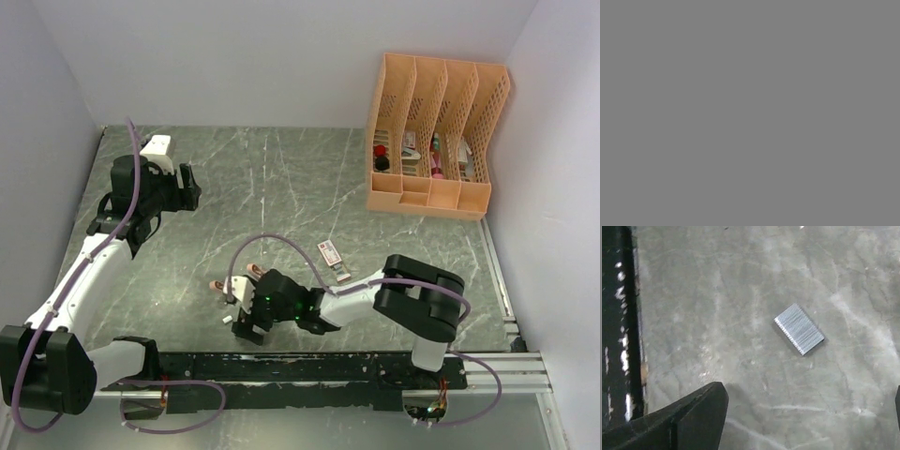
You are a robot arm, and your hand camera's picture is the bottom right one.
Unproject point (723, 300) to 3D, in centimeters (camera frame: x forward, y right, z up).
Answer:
(16.7, -1.2, 1.8)

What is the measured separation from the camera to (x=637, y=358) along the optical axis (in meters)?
0.171

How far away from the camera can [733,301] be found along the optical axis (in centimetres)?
16.6

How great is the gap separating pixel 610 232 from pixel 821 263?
104 millimetres

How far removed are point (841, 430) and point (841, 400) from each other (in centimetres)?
1.4

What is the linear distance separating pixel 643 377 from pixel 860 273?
4.41 inches

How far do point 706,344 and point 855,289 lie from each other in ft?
0.243

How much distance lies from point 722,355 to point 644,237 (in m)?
0.071

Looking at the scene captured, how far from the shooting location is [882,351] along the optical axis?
0.482 ft

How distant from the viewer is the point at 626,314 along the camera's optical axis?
176 millimetres

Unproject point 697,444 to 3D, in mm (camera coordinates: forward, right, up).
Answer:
(120, -18, -36)

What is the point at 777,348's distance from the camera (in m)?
0.158

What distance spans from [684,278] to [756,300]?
0.037 m

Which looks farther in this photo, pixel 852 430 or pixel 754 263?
pixel 754 263

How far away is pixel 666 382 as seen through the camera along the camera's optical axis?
0.547 feet

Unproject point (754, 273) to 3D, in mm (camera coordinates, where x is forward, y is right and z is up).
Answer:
(166, 3, 31)

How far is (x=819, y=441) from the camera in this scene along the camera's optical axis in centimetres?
14.7

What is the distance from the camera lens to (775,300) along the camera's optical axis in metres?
0.162

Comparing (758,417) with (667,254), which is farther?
(667,254)

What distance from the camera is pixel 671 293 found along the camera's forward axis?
0.569 feet

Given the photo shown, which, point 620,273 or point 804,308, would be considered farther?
point 620,273
